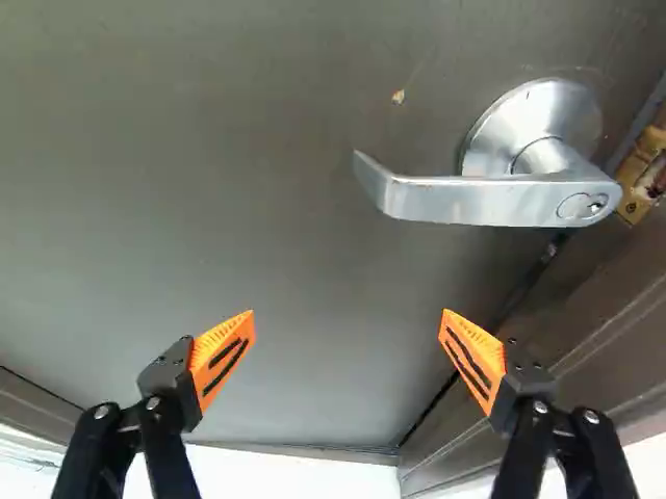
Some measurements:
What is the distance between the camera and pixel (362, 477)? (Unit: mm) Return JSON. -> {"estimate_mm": 756}
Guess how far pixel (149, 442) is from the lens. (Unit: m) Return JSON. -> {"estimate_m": 0.090}
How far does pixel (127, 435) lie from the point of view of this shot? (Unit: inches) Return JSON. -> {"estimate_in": 4.0}
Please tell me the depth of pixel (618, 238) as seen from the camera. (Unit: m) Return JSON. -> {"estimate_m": 0.168}
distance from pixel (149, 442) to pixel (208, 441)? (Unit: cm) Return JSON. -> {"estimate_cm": 100.0}
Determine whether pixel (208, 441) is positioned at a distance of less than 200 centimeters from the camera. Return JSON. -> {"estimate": true}
